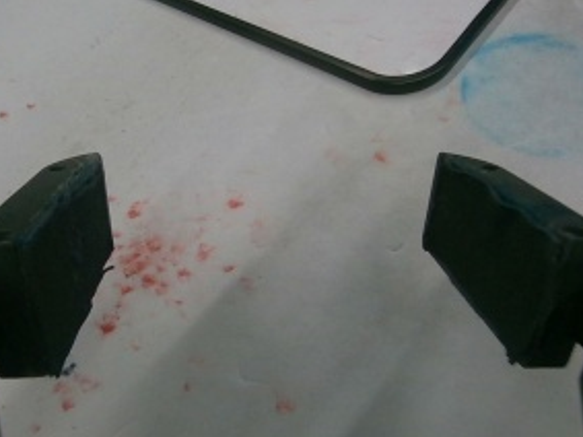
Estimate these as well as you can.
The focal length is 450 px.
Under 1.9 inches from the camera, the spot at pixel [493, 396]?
No
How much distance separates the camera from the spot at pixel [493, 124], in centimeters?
14
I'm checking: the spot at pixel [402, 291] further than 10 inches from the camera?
No
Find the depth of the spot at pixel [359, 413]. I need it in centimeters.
10
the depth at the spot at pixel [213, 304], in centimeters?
12
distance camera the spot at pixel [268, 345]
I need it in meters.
0.11
